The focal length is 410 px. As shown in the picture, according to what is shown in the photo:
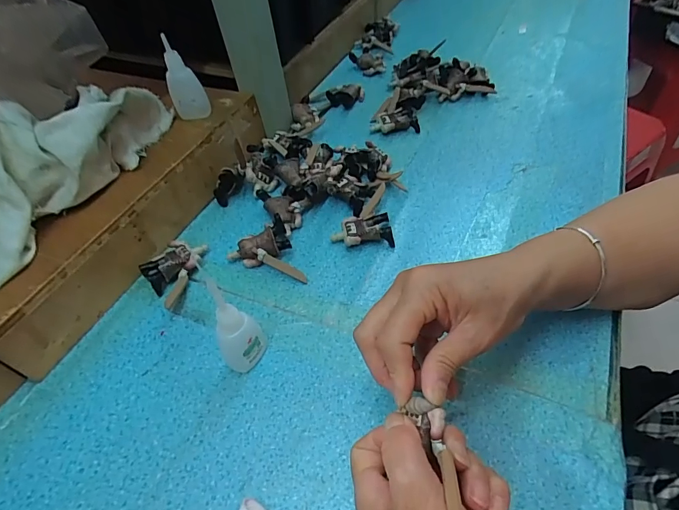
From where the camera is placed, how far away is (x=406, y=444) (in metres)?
0.209

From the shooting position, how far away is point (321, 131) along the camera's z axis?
52.9 cm

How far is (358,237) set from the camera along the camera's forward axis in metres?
0.384

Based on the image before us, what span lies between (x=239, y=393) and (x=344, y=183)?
0.237 metres

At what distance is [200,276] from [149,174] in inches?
4.27

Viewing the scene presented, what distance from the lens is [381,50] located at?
668 mm

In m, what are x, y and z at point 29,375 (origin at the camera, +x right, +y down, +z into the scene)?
(-0.237, 0.093, 0.331)

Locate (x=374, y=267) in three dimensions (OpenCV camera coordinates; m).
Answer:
(0.034, 0.012, 0.380)

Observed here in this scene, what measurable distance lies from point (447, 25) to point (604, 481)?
0.935 metres

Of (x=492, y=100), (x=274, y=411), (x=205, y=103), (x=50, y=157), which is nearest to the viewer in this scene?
(x=274, y=411)

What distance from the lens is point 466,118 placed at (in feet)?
1.774

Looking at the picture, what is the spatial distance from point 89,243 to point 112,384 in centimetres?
11.4

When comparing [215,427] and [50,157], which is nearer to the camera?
[215,427]

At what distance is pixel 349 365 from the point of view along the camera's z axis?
31.7 cm

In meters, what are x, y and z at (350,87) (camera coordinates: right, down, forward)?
(0.018, -0.233, 0.586)

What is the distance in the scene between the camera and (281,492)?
0.864 ft

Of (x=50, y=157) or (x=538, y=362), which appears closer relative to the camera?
(x=538, y=362)

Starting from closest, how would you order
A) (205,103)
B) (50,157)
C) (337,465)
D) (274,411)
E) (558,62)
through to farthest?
1. (337,465)
2. (274,411)
3. (50,157)
4. (205,103)
5. (558,62)

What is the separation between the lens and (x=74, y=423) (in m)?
0.309

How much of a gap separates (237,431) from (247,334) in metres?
0.069

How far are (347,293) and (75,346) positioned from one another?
0.756 ft

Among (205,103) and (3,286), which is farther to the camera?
(205,103)

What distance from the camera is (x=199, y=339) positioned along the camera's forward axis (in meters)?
0.345
